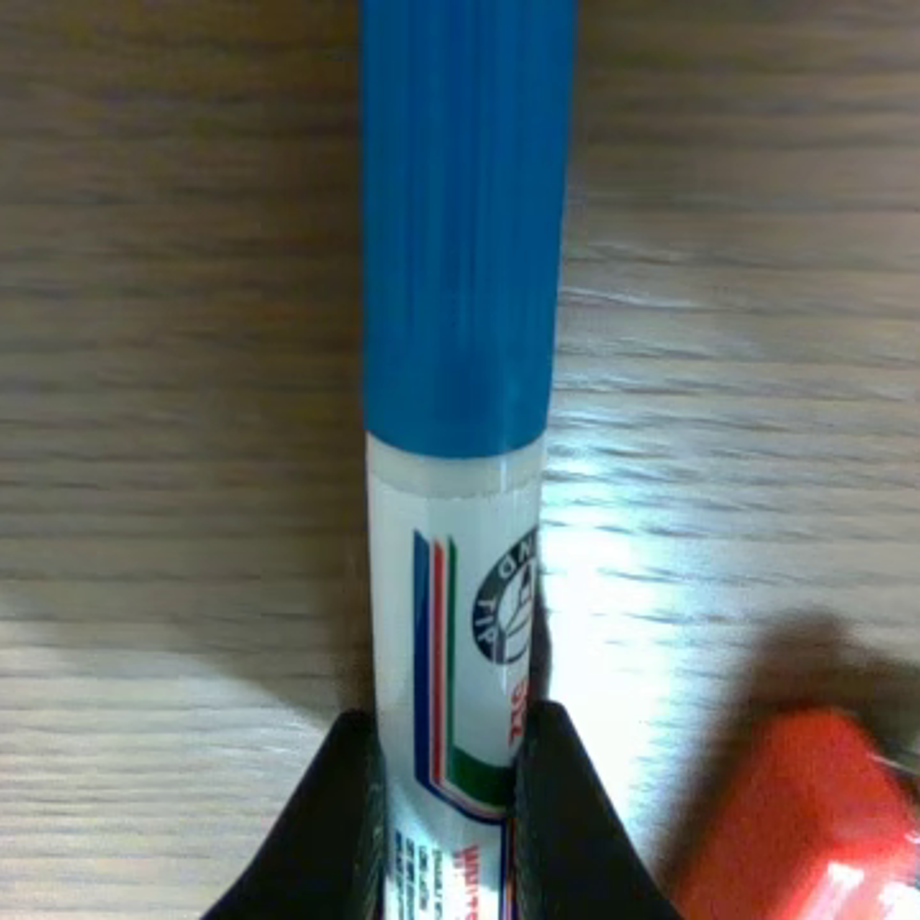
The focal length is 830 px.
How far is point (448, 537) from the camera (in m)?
0.07
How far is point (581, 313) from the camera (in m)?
0.07
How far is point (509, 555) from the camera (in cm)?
6.8
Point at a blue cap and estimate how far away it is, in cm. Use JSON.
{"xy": [466, 60], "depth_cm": 5.2}
